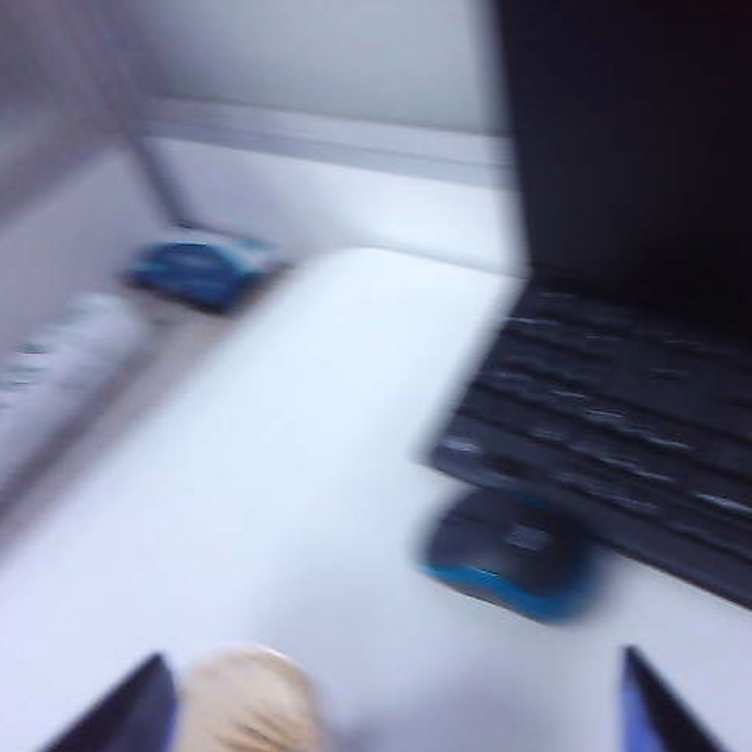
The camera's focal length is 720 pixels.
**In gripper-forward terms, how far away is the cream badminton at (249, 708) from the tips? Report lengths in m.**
0.105 metres or so.

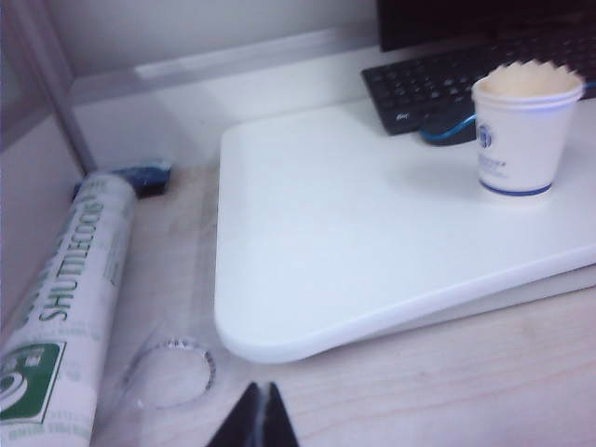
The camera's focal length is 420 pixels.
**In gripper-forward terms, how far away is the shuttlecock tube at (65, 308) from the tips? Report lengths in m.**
0.178 metres or so.

